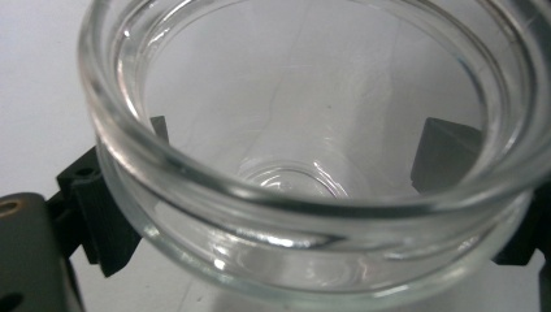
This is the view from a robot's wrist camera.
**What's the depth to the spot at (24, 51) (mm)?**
245 mm

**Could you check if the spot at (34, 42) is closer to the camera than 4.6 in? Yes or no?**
no

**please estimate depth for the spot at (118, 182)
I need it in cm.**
7.3 cm

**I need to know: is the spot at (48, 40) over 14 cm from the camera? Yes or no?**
yes

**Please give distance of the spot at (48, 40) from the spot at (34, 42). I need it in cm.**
1.2 cm

